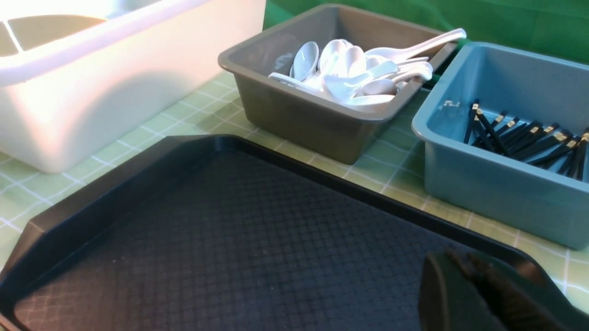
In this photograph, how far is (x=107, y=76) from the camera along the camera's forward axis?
0.467 metres

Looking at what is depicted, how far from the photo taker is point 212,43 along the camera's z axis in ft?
2.030

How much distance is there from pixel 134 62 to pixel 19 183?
0.603 feet

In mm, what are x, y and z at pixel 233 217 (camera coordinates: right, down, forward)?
(-72, 47, 435)

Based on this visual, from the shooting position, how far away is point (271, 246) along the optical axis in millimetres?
408

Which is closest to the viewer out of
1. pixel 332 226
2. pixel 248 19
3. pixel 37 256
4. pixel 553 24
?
pixel 37 256

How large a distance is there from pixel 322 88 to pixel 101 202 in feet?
0.957

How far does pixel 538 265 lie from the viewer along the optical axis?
39.2 centimetres

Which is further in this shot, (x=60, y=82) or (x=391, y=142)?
(x=391, y=142)

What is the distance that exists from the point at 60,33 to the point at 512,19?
0.646 m

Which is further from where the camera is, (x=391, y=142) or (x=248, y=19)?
(x=248, y=19)

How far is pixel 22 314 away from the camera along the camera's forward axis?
0.338 m

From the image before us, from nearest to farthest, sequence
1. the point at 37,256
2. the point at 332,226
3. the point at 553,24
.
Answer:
the point at 37,256
the point at 332,226
the point at 553,24

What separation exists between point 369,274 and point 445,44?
0.370 m

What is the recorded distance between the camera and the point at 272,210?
1.460 feet

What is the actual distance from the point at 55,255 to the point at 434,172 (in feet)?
1.240

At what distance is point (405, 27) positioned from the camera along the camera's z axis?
64.0cm

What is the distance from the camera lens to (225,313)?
1.140 feet

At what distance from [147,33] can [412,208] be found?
361mm

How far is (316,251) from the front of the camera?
15.96 inches

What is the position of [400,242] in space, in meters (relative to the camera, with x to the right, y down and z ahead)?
(0.098, 0.070, 0.420)

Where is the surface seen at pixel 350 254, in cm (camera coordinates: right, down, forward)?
(4.6, 7.9, 40.5)

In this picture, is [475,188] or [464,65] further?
[464,65]
